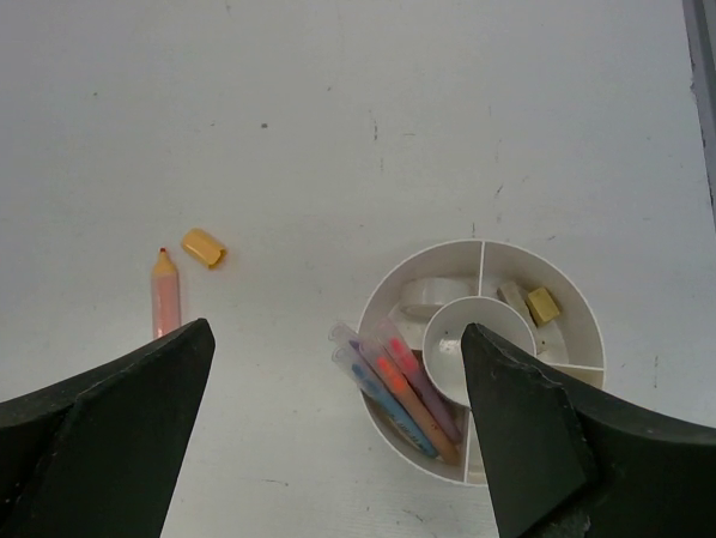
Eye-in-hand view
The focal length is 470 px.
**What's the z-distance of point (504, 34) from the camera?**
45.0 cm

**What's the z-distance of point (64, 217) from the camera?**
47.5 cm

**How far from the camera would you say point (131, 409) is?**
9.7 cm

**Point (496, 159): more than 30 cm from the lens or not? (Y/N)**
Y

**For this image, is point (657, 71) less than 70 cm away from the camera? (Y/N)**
Y

